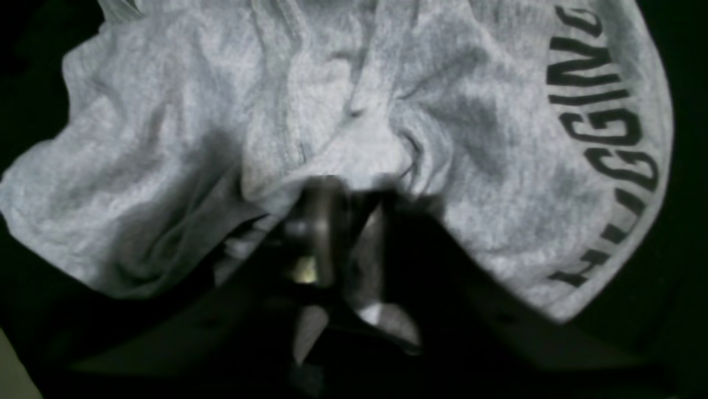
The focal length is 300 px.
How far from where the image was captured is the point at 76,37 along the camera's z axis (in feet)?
0.58

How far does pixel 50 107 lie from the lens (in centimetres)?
16.8

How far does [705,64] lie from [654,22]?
0.04 m

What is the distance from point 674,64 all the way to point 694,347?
14.6 centimetres

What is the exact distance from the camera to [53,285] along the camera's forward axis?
0.491 ft

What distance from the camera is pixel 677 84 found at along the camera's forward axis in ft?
0.53

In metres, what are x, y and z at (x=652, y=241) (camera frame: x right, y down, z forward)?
(0.142, 0.020, 0.143)

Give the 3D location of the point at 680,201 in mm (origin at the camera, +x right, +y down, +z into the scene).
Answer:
(162, 1, 148)

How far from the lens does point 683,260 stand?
5.58 inches

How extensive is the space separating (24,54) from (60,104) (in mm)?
45

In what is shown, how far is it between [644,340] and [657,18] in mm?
178

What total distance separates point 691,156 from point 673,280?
0.07 metres

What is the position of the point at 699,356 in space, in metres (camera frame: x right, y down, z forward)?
(0.155, 0.070, 0.132)

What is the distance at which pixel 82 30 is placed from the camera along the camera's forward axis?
17.9 cm

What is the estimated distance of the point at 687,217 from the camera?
146 mm

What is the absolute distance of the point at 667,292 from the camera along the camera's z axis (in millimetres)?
138

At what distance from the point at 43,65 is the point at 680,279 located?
35.6 cm

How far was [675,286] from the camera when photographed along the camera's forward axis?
0.456 ft
